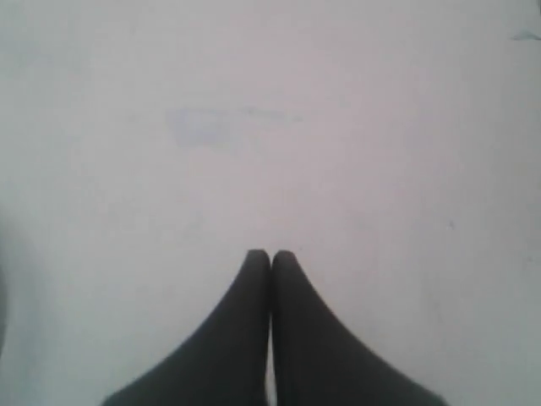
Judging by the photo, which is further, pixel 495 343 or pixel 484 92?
pixel 484 92

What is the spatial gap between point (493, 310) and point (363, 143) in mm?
152

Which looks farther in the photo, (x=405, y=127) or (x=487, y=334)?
(x=405, y=127)

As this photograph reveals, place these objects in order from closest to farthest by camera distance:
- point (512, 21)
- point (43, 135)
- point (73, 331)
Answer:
point (73, 331) < point (43, 135) < point (512, 21)

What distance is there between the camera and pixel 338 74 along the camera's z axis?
0.367 metres

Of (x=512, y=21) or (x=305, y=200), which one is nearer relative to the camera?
(x=305, y=200)

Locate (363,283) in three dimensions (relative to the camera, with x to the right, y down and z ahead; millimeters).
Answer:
(66, 69, 294)

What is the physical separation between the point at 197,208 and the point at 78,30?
20.4 cm

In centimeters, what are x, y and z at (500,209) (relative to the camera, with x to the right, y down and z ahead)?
(17.6, 1.8, 32.1)

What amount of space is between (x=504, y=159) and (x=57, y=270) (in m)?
0.345

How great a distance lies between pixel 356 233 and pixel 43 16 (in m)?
0.333

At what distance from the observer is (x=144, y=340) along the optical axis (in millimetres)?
267

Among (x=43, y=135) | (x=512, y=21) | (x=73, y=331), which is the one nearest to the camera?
(x=73, y=331)

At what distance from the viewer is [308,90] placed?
35.8 centimetres

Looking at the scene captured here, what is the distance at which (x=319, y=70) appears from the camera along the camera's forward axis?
0.368 metres

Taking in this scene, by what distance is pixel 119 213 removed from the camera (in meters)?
0.299

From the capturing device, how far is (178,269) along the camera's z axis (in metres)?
0.287

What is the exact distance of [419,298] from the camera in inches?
11.49

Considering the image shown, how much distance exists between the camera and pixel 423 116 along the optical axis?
0.353 meters

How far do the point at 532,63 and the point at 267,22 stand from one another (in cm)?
24.5

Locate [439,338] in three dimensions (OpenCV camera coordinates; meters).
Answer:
(0.114, 0.103, 0.282)

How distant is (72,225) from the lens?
0.293 m

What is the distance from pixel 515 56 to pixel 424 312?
0.845ft
